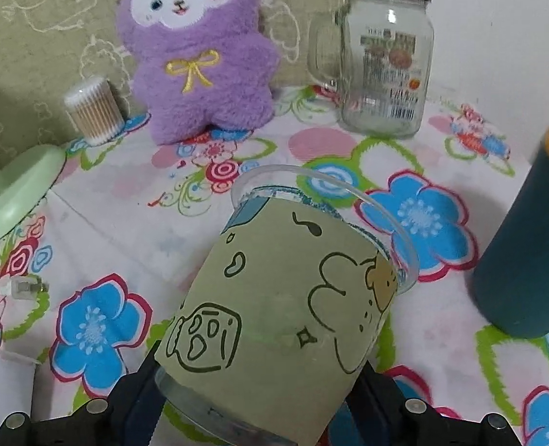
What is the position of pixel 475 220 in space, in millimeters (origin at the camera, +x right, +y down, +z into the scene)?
(146, -8, 182)

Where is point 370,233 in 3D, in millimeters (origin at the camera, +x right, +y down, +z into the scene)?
(59, 5, 179)

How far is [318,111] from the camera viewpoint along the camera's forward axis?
0.957ft

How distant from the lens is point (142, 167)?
25.6 centimetres

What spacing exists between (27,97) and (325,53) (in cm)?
38.5

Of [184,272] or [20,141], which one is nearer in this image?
[184,272]

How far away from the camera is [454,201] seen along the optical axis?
0.641 ft

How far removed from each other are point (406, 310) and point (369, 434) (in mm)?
86

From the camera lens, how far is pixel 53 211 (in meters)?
0.237

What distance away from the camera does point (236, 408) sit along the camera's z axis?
0.191 ft

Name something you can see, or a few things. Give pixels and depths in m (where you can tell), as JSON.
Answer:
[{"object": "glass jar mug", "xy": [384, 56]}, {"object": "green cartoon sleeve", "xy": [287, 313], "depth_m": 0.068}]

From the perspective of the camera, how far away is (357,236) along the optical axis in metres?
0.080

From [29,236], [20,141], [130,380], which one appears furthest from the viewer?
[20,141]

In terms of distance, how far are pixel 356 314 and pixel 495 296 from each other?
10.6 centimetres

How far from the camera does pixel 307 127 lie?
27.0cm

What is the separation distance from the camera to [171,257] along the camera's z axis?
18.0cm

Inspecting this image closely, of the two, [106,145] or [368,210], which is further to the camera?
[106,145]

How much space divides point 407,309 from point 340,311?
0.305 ft
